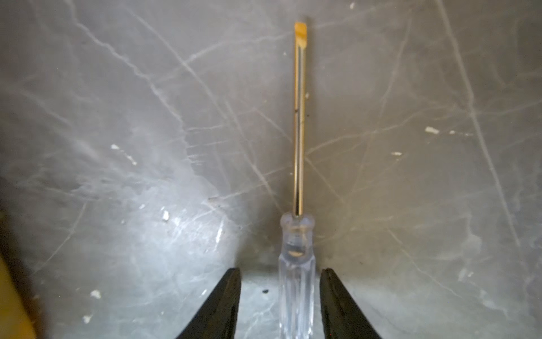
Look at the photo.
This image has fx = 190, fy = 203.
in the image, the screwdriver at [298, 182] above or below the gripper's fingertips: above
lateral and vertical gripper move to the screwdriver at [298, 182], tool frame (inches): 0.4 right / 1.7 up
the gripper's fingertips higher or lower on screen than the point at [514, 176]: lower
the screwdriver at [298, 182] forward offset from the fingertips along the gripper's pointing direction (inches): 0.6
